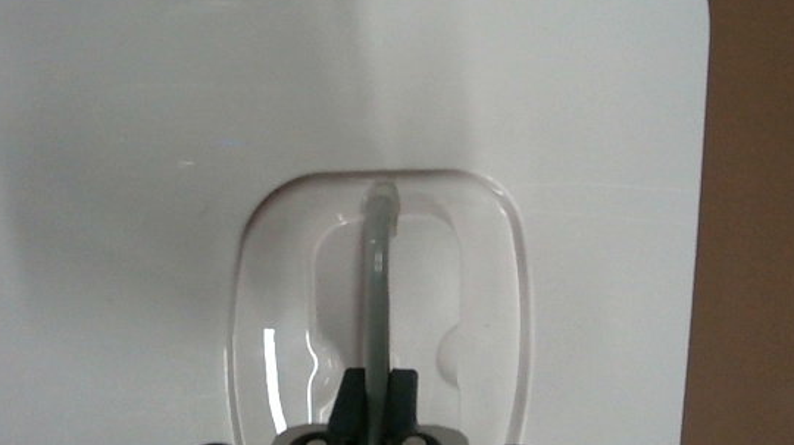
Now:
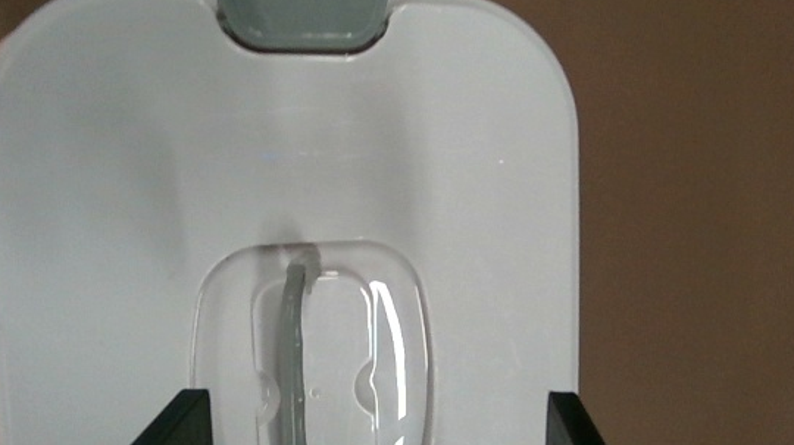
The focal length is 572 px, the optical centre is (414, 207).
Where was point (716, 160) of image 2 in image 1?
[730, 168]
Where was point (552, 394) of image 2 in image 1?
on the gripper
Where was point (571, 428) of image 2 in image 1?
on the gripper
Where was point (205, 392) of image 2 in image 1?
on the gripper
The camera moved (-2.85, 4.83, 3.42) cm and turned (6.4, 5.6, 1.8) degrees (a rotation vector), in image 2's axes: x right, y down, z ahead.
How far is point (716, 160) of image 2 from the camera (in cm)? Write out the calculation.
In image 1: (730, 168)
Lens distortion: small
With the camera's turn undone = (730, 168) rotated by (-6.4, -5.6, -1.8) degrees = (660, 224)
Parallax in y = 224 - 160 = 64 px
Pixels from centre = 224 - 207 = 17 px
Depth = (focal length × move down - pixels from centre × move ahead) / parallax = (572 × 4.83 - 17 × 3.42) / 64 = (2762.76 - 58.14) / 64 = 2704.62 / 64 = 42.3 cm
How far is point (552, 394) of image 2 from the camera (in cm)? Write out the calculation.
In image 1: it moves with the camera, so can't triangulate
Depth by eye ≈ 14.4 cm
